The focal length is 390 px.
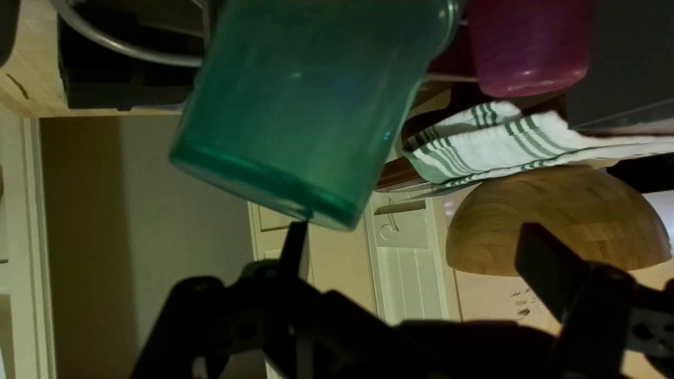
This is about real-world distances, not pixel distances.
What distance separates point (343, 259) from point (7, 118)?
1463 mm

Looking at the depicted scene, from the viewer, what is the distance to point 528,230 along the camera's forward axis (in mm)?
153

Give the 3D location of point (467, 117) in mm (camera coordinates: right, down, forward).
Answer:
(139, -81, 421)

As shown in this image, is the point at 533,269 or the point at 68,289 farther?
the point at 68,289

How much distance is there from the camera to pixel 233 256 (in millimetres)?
2355

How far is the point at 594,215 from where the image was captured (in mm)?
434

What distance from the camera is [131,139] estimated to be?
2321 mm

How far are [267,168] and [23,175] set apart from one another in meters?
1.832

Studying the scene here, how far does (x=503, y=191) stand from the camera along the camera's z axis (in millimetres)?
491

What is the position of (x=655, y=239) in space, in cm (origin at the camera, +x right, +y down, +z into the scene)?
(36.2, 5.5, 44.4)

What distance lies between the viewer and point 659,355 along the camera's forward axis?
11.3 centimetres

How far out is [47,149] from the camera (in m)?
2.127

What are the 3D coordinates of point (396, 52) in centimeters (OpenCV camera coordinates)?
(1.8, -4.4, 12.4)

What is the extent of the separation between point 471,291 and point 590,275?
207.5cm

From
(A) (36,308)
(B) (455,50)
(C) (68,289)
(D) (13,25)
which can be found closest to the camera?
(D) (13,25)

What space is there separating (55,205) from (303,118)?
2.487 meters

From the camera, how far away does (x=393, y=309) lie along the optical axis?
40.01 inches

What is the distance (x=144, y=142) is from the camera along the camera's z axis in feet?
7.690

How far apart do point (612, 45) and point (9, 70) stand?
57.0cm

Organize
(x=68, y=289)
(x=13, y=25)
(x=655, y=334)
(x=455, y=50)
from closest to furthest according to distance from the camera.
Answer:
1. (x=655, y=334)
2. (x=13, y=25)
3. (x=455, y=50)
4. (x=68, y=289)

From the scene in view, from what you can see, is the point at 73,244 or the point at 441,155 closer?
the point at 441,155

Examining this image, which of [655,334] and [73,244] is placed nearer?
[655,334]

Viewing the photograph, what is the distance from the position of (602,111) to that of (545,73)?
80 mm
